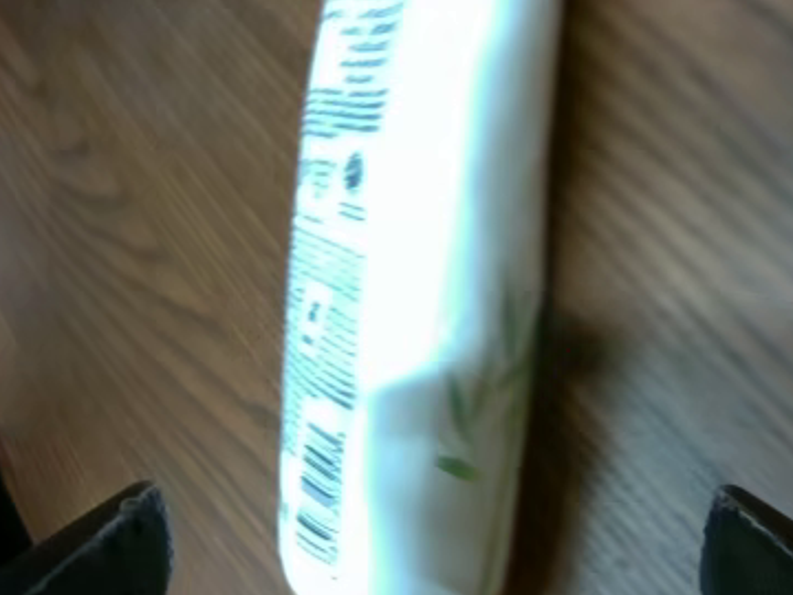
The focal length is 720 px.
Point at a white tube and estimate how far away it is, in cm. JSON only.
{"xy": [421, 179], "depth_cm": 11.8}
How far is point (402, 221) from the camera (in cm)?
12.0
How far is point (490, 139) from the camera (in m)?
0.12
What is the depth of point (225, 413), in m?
0.23
